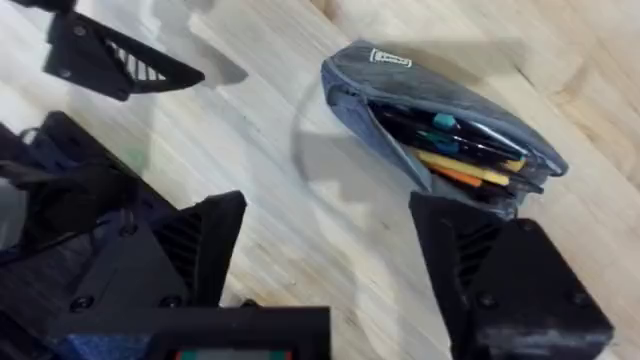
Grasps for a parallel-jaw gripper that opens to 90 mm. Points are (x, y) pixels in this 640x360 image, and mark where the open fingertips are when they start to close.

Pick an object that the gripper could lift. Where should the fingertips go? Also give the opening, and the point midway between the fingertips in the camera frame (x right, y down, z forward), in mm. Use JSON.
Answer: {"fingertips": [[433, 126], [469, 75]], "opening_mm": 50, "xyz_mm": [108, -62, 311]}

